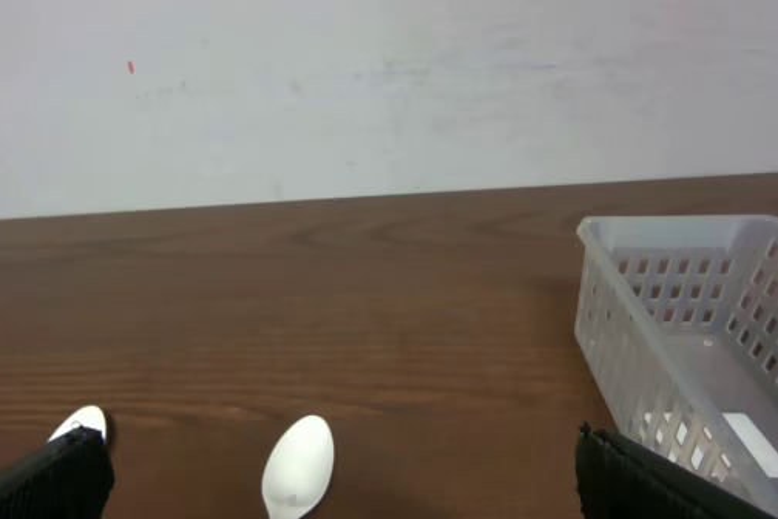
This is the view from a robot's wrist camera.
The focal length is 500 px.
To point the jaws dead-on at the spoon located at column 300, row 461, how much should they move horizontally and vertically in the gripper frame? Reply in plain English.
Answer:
Move 2 cm left and 15 cm down.
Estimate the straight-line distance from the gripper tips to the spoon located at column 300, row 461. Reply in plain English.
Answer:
I estimate 21 cm.
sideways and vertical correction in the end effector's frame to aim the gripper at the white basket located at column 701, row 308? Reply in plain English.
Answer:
Shift 26 cm right and 10 cm down.
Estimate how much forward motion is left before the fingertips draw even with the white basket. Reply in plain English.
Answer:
Roughly 24 cm ahead of the tips.
